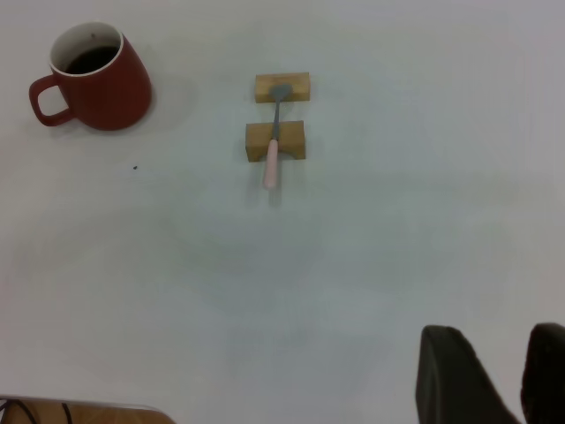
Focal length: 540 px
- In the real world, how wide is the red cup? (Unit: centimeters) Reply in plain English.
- I'd put it at 10.5 centimeters.
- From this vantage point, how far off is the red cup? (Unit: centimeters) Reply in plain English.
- It's 54.0 centimeters away.
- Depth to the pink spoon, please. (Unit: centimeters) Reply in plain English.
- I'd say 54.8 centimeters.
